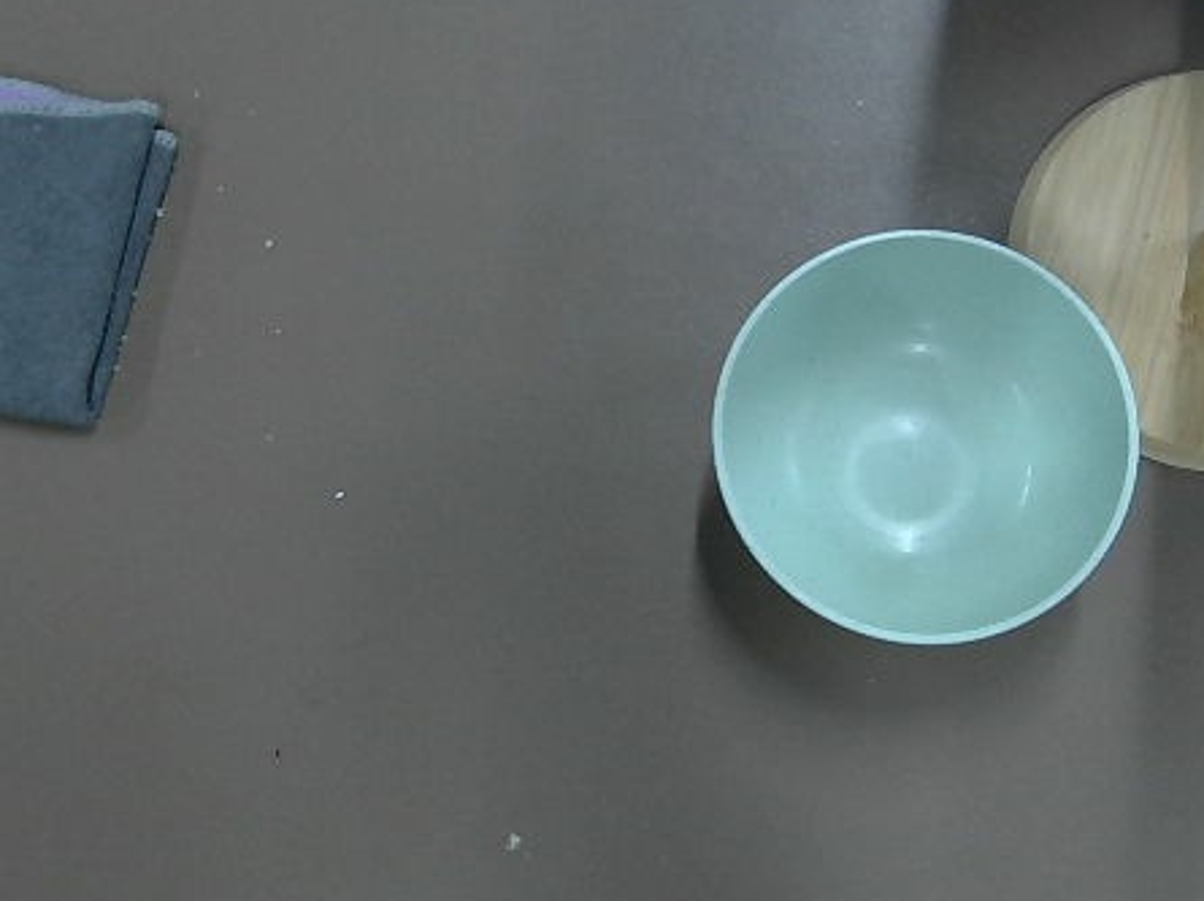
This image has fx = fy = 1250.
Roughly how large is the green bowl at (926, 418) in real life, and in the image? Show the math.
Real span ≈ 13.4 cm
Edges: (715, 436), (1137, 436)
Span in the image = 1137 − 715 = 422 px
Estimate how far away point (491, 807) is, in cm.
43.4
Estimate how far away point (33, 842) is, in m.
0.435
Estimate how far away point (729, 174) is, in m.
0.478
